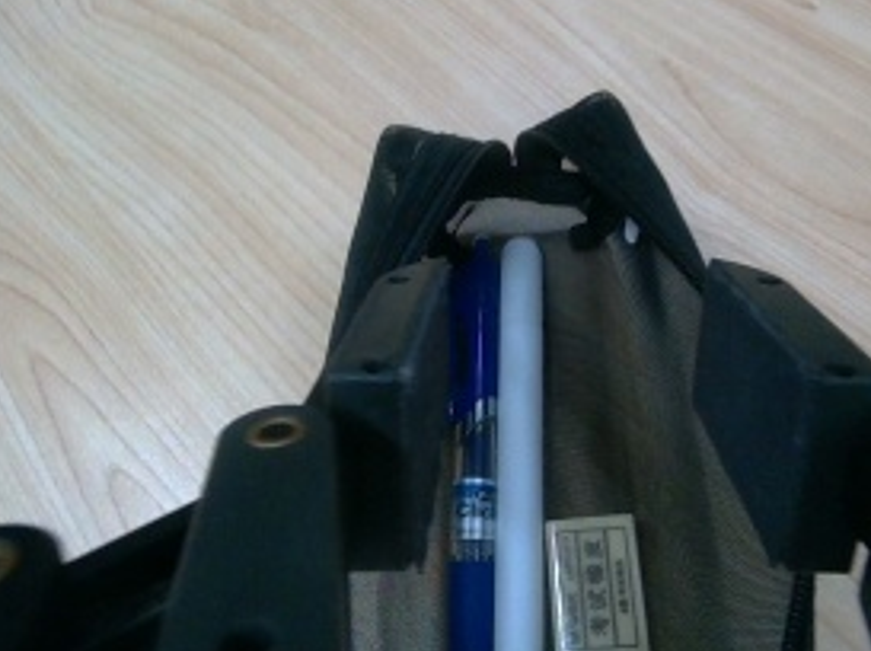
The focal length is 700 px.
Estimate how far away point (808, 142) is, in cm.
23.4
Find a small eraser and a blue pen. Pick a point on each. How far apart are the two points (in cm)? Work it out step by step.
Small eraser: at (598, 614), depth ≈ 17.1 cm
Blue pen: at (476, 272), depth ≈ 21.0 cm
Difference in the image plane ≈ 9.1 cm
Depth difference = 21.0 - 17.1 = 3.9 cm
Distance = √(difference in the image plane² + depth difference²) = √(9.1² + 3.9²) = 9.9 cm
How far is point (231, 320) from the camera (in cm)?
22.0
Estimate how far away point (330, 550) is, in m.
0.054
